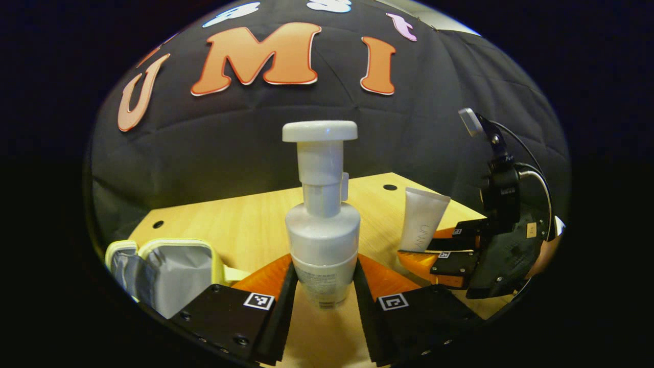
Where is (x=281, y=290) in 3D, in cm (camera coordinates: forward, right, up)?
(7.9, -2.8, -7.2)

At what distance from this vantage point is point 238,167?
19.14 inches

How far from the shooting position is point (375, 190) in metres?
0.587

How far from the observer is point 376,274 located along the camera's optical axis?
98mm

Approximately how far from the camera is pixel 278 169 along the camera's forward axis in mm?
547

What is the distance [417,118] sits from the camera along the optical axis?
63.7 cm

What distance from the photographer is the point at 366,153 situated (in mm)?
641

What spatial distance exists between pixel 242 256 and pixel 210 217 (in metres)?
0.228

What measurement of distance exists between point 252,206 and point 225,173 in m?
0.161

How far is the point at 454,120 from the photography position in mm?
732

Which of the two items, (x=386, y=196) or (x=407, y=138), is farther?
(x=407, y=138)

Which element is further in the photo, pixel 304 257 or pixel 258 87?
pixel 258 87

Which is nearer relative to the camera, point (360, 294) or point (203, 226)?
point (360, 294)

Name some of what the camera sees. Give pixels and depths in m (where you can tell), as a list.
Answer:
- small yellow suitcase (163,271)
- white pump bottle (321,225): 0.089 m

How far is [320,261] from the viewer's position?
90 millimetres

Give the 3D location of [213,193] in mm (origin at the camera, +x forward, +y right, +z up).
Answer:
(495, -412, -25)

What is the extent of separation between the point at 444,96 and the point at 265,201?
110.9 cm

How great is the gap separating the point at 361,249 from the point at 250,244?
0.829 ft
